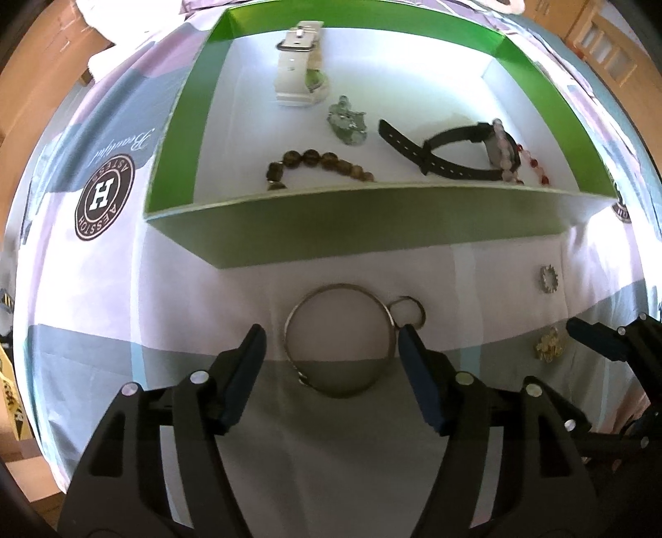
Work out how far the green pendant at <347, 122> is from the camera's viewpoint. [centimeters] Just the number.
15.1
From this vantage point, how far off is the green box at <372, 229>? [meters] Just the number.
0.104
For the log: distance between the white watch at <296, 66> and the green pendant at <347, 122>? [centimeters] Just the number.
5.2
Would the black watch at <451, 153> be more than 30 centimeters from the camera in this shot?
no
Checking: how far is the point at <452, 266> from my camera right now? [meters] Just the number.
0.141
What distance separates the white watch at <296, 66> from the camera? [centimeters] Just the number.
12.2
